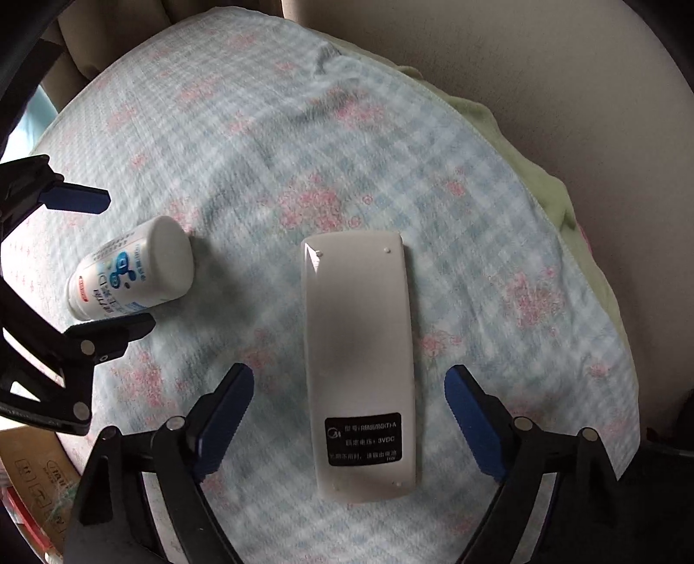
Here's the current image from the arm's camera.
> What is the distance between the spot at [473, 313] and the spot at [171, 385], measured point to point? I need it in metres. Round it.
0.21 meters
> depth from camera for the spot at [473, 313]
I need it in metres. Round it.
0.17 meters
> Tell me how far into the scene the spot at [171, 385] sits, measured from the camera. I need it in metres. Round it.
0.15 meters
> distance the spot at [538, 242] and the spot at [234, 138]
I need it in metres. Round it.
0.27 meters
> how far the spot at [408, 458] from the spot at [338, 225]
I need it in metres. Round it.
0.16 meters
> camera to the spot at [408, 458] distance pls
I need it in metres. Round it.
0.14 meters
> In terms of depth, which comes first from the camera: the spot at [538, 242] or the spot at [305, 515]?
the spot at [305, 515]
